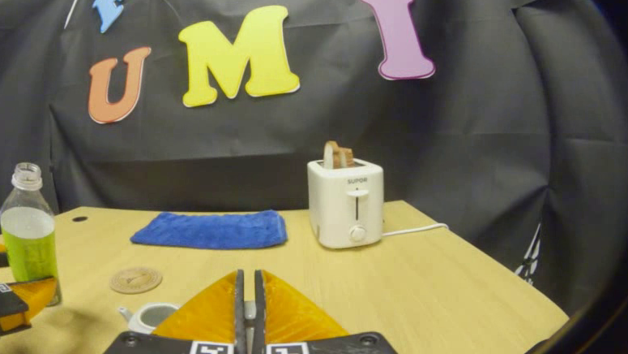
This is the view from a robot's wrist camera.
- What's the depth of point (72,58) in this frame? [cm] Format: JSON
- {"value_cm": 63.4}
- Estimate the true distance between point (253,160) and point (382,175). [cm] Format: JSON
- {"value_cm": 36.4}
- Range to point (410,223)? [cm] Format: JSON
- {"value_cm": 56.3}
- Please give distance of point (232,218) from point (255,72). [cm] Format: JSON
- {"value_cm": 45.0}
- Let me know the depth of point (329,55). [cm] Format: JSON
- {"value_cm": 61.1}
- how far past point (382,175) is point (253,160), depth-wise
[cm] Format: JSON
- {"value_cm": 22.0}
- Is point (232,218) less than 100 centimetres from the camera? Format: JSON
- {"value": true}
